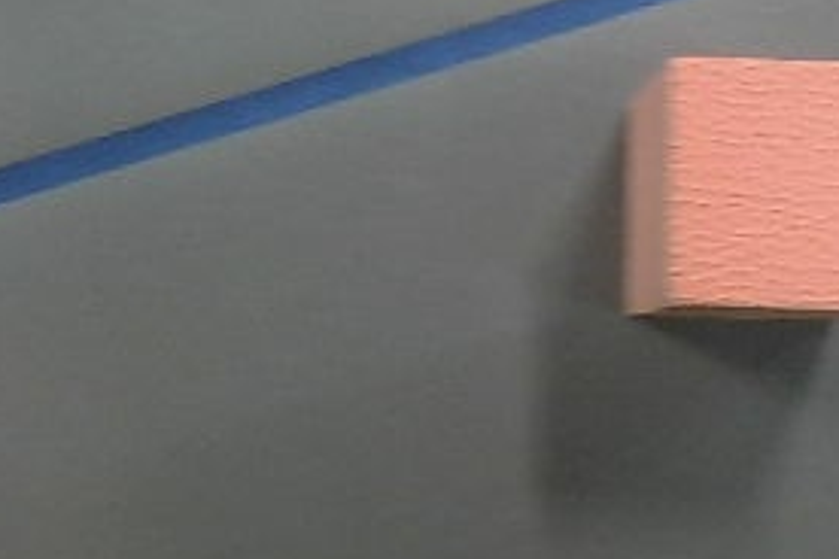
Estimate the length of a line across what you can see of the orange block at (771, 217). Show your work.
Actual span ≈ 6.0 cm
Opposite edges: (769, 317), (775, 62)
Span in the image = sqrt((775 - 769)^2 + (317 - 62)^2) = 255 px
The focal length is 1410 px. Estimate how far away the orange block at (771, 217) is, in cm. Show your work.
Depth = focal length * actual span / span in the image = 1410 * 6.0 / 255 = 33.2 cm
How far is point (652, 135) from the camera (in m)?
0.356
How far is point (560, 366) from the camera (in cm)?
39.0
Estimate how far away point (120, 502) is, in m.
0.381
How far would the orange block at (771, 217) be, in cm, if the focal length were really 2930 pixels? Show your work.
Depth = focal length * actual span / span in the image = 2930 * 6.0 / 255 = 68.9 cm
